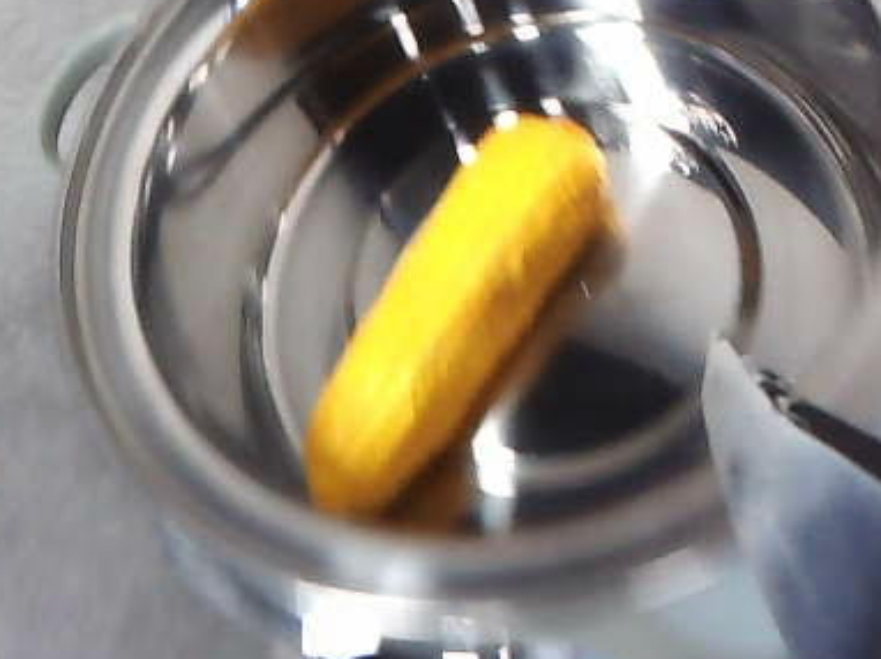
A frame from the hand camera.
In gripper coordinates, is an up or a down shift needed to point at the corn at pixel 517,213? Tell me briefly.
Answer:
Move down.
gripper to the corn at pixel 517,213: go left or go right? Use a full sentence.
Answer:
Aligning the TCP with the corn at pixel 517,213 requires a shift to the right.
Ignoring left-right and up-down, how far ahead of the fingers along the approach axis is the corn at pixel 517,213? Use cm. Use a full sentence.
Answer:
The axial distance from the jaws to the corn at pixel 517,213 is 15.5 cm.
